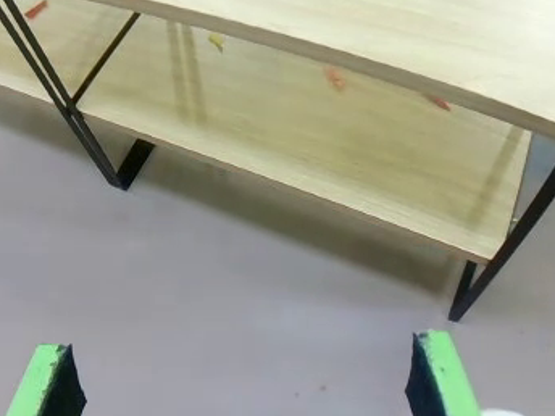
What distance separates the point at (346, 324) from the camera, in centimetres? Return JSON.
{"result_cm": 57.9}

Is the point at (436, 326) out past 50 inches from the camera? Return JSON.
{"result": false}

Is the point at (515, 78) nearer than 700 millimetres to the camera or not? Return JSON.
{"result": true}

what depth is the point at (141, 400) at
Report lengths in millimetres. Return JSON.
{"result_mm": 558}

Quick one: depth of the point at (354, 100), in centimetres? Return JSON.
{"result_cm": 50.0}

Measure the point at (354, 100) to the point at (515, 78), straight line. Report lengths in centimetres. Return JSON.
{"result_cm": 22.2}

